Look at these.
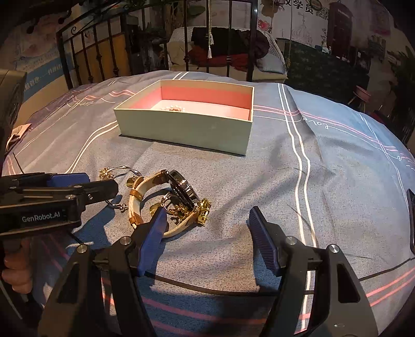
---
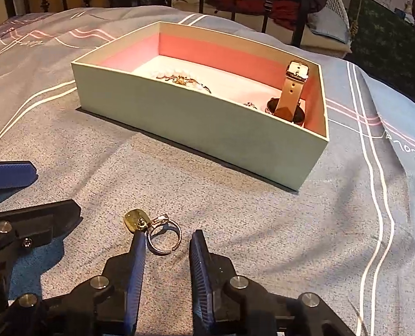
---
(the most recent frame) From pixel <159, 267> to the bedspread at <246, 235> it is 5.1 centimetres.
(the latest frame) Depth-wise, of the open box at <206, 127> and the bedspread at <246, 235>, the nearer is the bedspread.
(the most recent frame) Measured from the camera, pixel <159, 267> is 11.1 centimetres away.
